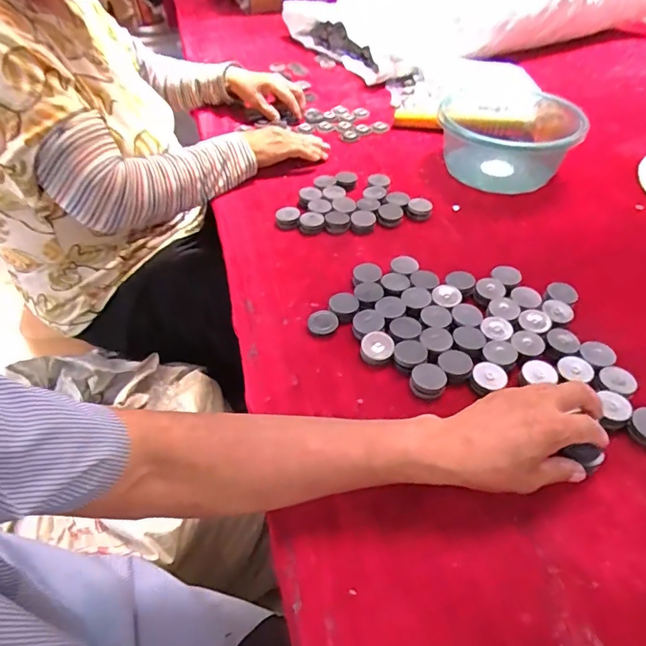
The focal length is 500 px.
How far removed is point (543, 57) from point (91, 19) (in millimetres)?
934

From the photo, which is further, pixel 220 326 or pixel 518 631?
pixel 220 326

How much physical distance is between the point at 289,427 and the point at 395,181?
1.771 ft

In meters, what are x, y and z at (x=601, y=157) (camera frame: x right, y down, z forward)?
(0.463, -0.276, 0.825)

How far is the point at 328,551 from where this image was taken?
0.376m

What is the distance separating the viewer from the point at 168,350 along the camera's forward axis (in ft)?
2.962

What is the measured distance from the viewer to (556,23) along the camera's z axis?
1126 mm

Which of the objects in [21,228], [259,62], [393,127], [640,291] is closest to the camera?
[640,291]

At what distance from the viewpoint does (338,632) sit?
34.3 centimetres

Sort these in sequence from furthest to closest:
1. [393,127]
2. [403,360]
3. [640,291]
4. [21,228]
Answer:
[393,127] > [21,228] > [640,291] > [403,360]

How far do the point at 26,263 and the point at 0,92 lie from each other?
0.973 feet

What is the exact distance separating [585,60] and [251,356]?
1.116 metres

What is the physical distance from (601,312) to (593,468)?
198mm

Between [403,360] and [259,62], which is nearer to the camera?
[403,360]

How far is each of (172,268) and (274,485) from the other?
1.825ft

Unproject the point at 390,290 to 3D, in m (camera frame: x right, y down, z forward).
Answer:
(0.077, -0.037, 0.566)

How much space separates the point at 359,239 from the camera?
659mm

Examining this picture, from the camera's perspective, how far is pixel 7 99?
21.38 inches

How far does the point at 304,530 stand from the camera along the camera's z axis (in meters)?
0.384

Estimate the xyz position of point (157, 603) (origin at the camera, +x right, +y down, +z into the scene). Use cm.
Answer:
(-15.6, 26.4, 46.6)

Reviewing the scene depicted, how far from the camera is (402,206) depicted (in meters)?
0.692

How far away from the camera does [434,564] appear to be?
37.3 cm
